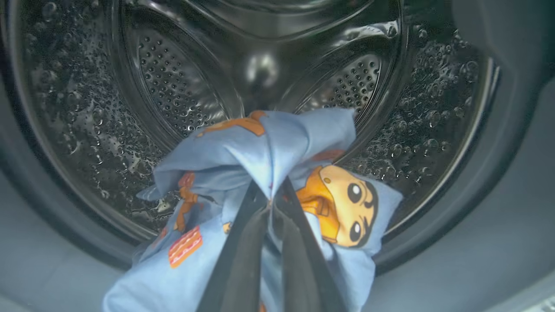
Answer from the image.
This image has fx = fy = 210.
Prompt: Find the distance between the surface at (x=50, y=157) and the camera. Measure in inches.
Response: 7.0

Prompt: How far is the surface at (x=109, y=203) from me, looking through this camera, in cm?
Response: 22.3

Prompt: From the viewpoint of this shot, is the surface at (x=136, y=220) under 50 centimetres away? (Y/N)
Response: Y

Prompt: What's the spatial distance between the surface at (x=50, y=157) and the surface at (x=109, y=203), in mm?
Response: 71

